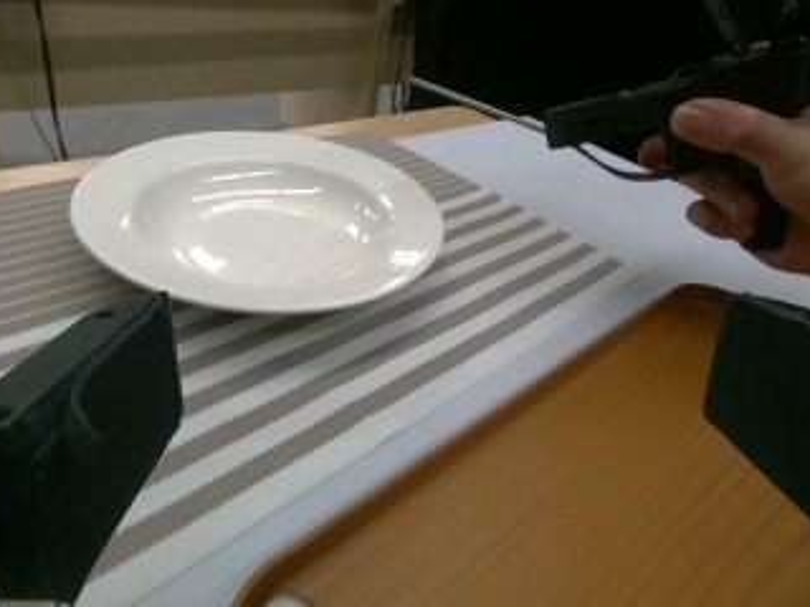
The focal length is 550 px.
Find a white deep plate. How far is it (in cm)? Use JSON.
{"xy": [256, 221], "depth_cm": 36.3}
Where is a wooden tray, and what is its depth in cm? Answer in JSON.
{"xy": [591, 502], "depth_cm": 23.1}
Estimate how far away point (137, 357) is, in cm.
7.9
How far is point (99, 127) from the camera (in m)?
2.22
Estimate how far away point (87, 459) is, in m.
0.07
